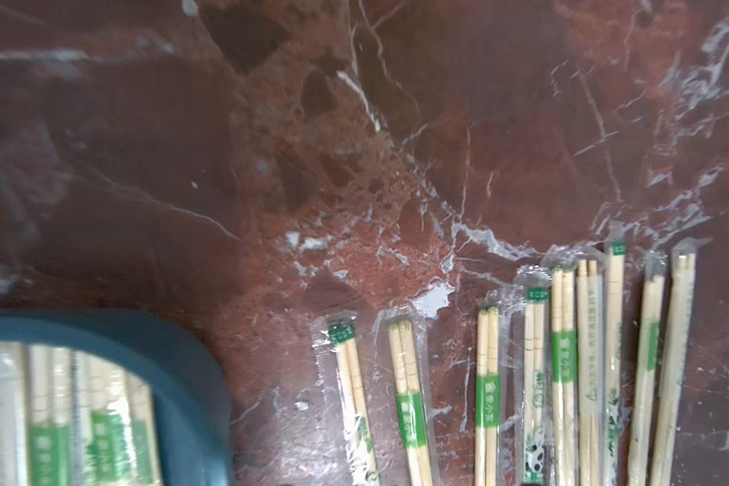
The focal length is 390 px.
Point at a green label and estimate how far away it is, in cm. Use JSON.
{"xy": [413, 416], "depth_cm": 18.7}
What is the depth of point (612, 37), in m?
0.191
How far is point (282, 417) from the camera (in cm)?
17.9
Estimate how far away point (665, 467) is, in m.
0.239
